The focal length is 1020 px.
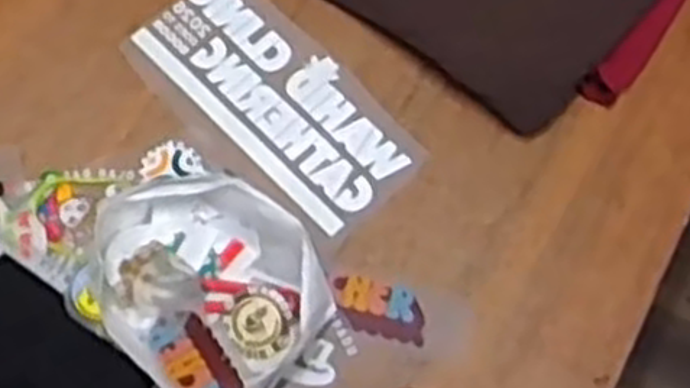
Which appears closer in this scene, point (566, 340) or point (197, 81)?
point (566, 340)

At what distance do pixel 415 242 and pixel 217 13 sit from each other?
29.3cm

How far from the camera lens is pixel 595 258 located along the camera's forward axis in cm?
86.7

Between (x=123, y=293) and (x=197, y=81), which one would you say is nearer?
(x=123, y=293)

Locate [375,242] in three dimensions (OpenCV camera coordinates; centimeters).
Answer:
(2.6, 4.2, 88.4)

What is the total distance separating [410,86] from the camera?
929 millimetres

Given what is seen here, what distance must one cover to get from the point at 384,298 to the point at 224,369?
0.148 metres

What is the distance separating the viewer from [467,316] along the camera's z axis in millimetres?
858

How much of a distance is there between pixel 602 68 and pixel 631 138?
7.0 centimetres

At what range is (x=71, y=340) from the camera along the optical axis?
32.74 inches

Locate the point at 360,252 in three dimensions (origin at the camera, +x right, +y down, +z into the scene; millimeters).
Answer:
(14, 51, 882)

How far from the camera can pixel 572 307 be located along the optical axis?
85.7 cm

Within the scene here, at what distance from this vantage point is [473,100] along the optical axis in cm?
92.3

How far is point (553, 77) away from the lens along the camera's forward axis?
3.046 feet

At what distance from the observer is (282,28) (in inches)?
37.67

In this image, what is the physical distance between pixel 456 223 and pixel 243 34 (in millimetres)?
272

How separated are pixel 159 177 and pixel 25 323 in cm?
16.2

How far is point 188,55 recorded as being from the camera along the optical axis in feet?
3.119

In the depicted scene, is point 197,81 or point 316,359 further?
point 197,81

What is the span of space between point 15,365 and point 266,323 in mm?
202

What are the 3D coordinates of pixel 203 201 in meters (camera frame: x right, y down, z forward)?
(-0.121, 0.007, 0.873)
